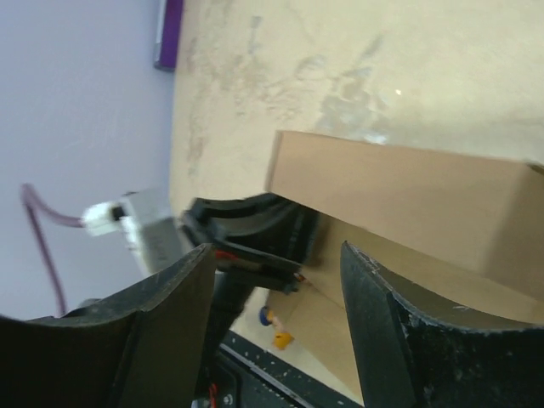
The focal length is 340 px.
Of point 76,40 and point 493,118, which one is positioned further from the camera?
point 76,40

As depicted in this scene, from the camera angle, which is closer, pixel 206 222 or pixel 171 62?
pixel 206 222

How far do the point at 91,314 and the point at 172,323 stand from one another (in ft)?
0.082

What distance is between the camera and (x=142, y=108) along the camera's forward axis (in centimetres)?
75.9

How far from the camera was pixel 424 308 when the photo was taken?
0.075m

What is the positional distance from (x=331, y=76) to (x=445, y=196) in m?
0.240

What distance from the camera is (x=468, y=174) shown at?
0.146 metres

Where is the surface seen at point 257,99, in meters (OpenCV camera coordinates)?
(-0.029, -0.154, 0.467)

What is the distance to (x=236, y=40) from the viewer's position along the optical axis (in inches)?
20.81

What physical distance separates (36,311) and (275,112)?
1.994 feet

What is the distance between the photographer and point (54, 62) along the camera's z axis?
660 mm

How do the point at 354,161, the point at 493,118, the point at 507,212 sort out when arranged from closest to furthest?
1. the point at 507,212
2. the point at 354,161
3. the point at 493,118

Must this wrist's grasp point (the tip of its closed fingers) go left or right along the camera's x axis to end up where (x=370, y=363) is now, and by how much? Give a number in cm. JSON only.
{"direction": "right", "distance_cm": 2.8}

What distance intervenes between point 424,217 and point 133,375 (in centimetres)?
14.0

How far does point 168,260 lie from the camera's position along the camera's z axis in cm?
21.5

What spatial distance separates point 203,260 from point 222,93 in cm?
49.1

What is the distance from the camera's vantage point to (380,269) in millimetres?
108

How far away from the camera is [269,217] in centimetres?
27.2

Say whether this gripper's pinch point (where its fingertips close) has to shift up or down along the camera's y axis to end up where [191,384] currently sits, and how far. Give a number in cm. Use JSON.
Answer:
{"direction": "down", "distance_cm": 3.9}

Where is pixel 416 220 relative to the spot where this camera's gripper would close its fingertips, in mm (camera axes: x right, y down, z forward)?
(69, -12, 14)

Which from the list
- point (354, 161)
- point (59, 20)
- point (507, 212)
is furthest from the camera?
point (59, 20)

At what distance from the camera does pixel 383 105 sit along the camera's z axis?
11.64 inches

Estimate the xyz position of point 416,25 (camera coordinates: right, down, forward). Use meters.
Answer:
(0.114, -0.152, 0.272)

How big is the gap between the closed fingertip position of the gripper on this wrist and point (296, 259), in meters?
0.150

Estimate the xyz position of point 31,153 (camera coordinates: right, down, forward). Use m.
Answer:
(-0.478, -0.108, 0.639)
